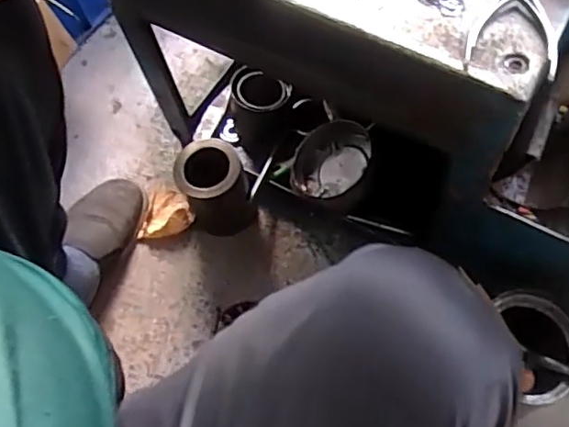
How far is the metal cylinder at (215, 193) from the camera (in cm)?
83.3
